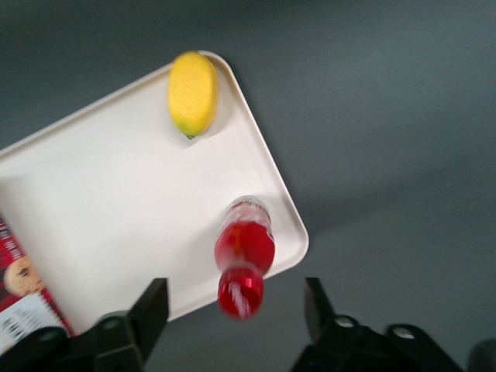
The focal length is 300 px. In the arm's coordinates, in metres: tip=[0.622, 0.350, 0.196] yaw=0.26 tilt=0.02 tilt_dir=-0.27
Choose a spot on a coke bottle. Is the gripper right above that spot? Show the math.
Coke bottle: pixel (245, 256)
Spot straight below the gripper: (235, 260)
Gap right in the image ≈ 0.006 m
Gap up in the image ≈ -0.006 m
Image right, in the arm's axes = (cos(yaw), sin(yaw)) = (cos(0.26), sin(0.26)) = (0.966, 0.257)
Image up, in the arm's axes = (-sin(yaw), cos(yaw)) = (-0.257, 0.966)
Move = gap right × image right + gap up × image up = 0.006 × (0.966, 0.257) + (-0.006) × (-0.257, 0.966) = (0.007, -0.004) m
Goal = tip + move = (0.622, 0.350) + (0.007, -0.004) = (0.629, 0.346) m
Distance to move = √(0.007² + (-0.004)²) = 0.008 m
Lined up (within 0.02 m)? 0.008 < 0.02, so yes
